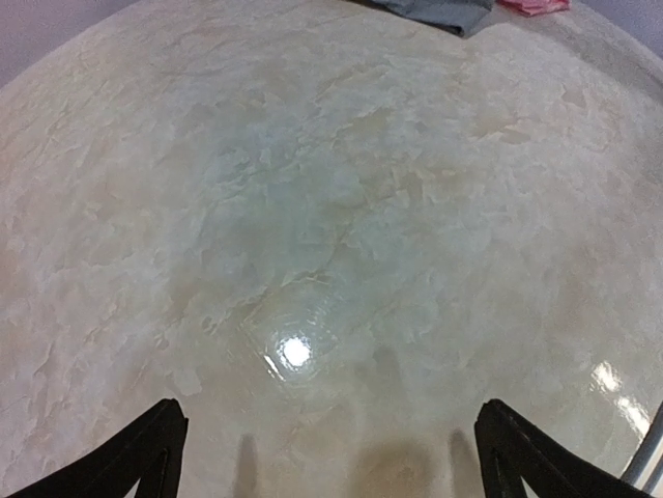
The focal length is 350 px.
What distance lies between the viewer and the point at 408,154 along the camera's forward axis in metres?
0.22

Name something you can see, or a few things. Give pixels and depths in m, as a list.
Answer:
- beige marbled tabletop (332, 208): 0.201 m

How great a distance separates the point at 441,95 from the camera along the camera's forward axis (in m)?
0.25

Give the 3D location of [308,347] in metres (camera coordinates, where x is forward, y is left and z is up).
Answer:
(0.165, 0.010, -0.050)

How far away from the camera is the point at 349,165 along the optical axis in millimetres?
215

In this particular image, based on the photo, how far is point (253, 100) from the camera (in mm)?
247

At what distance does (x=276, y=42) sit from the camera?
0.29 meters

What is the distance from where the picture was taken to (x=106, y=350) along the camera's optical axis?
6.43 inches

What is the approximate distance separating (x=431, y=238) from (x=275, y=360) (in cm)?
10.6

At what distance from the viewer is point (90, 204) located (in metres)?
0.21

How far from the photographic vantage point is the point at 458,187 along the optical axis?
0.676 feet

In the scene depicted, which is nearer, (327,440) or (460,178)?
(327,440)

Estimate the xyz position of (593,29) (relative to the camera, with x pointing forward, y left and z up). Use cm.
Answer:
(33.5, -37.1, 30.0)

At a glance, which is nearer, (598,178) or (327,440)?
(327,440)

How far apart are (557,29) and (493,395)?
0.43 m

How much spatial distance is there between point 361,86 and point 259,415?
0.760 feet

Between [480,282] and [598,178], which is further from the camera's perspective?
[598,178]

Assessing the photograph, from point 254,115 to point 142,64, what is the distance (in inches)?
6.45
